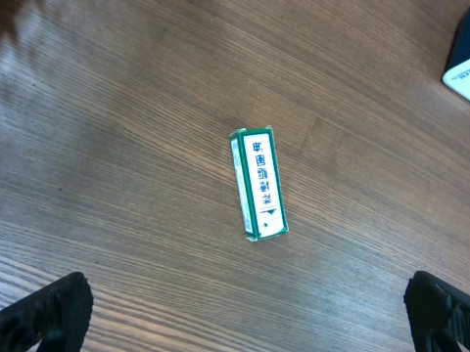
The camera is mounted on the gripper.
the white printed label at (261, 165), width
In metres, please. approximately 0.024 m
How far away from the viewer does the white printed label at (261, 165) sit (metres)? approximately 0.273 m
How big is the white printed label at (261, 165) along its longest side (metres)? approximately 0.087 m
